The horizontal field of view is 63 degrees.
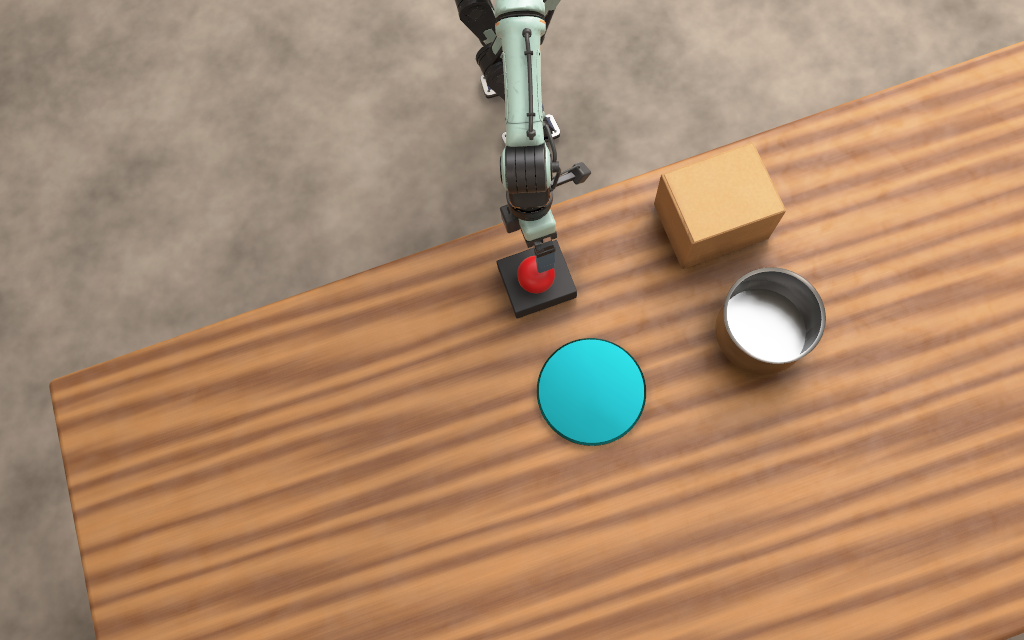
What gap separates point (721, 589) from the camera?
1273 millimetres

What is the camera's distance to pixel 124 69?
8.359ft

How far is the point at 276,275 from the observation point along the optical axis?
2327 mm

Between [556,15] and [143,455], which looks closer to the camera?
[143,455]

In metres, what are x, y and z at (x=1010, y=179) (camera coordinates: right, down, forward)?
(0.856, -0.241, 1.424)

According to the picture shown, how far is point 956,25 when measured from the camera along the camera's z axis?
94.65 inches

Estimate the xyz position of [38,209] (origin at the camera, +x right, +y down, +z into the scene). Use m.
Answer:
(-1.390, -0.324, 2.434)

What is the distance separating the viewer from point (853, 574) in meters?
1.266

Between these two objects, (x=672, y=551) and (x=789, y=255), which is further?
(x=789, y=255)

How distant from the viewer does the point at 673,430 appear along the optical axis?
1344 millimetres

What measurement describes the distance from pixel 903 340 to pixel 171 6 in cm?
234.5

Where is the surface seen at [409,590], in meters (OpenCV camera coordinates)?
(-0.161, 0.425, 1.302)

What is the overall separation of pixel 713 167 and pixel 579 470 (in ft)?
1.749

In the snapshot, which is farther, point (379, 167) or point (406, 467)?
point (379, 167)

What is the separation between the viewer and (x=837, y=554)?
4.186 feet

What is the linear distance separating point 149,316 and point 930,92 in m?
1.990

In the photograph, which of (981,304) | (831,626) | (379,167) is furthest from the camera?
(379,167)

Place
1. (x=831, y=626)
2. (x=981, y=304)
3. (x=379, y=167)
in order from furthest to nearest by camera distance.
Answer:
(x=379, y=167), (x=981, y=304), (x=831, y=626)

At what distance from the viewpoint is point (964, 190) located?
142.4cm

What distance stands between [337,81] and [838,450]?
1.818 m

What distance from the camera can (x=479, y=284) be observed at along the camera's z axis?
143.4cm

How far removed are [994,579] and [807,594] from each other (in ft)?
0.918

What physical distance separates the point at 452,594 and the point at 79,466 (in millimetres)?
666
